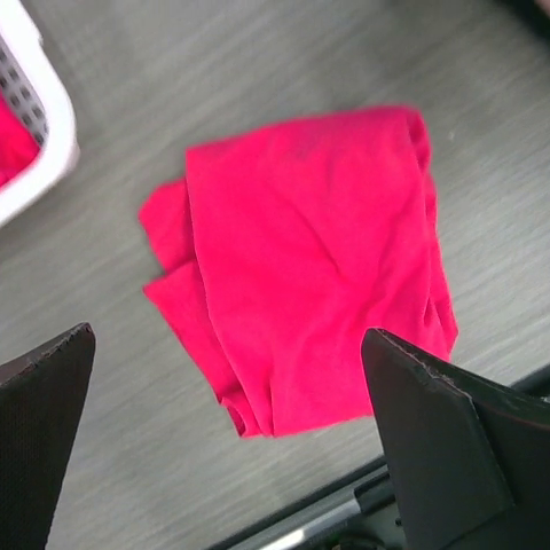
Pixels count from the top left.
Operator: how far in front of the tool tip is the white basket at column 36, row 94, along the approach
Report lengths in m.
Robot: Approx. 0.134 m
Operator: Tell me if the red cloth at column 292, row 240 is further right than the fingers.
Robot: Yep
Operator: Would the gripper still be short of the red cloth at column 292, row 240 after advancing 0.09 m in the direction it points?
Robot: Yep
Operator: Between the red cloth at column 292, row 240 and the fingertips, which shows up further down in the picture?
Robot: The fingertips
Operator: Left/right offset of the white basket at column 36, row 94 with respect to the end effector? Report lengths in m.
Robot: Left by 0.099 m
